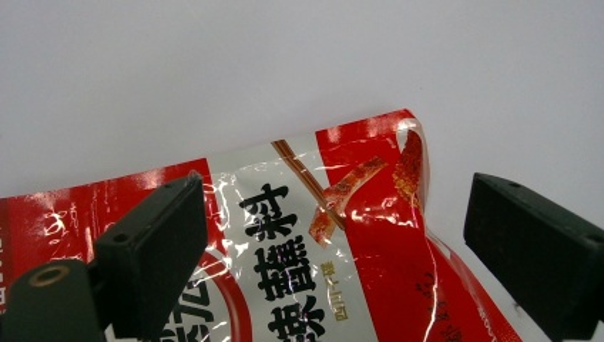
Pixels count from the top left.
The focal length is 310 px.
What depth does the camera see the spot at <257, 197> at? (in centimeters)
Roughly 15.7 centimeters.
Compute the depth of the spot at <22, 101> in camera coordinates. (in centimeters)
Roughly 17.9 centimeters.
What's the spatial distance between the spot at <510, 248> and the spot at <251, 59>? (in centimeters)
Roughly 16.8 centimeters.
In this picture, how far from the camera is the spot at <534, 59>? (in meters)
Roughly 0.198 meters.
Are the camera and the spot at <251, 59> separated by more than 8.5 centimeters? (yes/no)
Yes.
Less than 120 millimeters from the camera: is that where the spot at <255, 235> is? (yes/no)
No.
